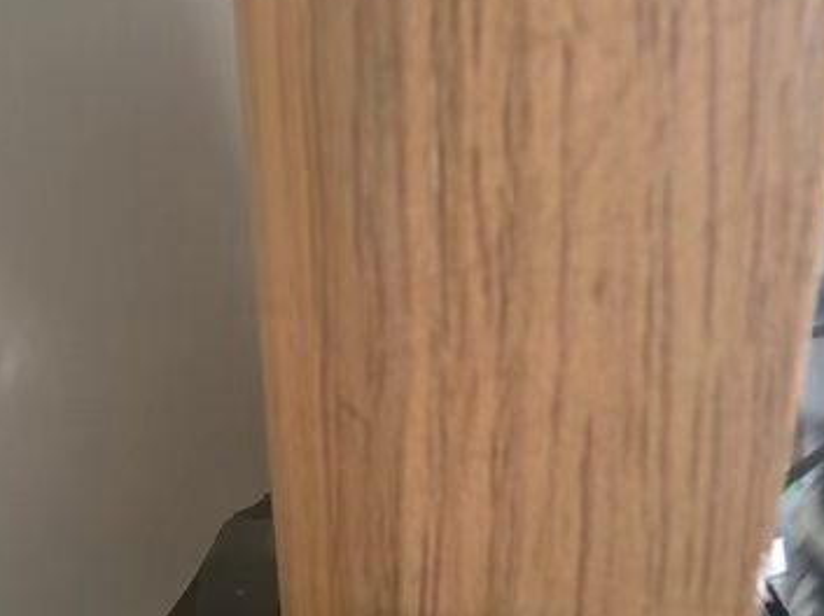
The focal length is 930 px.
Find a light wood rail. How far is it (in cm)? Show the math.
Location: (542, 339)
Opposite edges: (267, 431), (792, 431)
Span in pixels = 792 - 267 = 525 px
Actual span ~ 3.0 cm
Distance from the camera = focal length * actual span / span in pixels = 930 * 3.0 / 525 = 5.3 cm
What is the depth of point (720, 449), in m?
0.05
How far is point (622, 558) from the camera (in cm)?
5.2
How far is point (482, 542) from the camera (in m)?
0.05
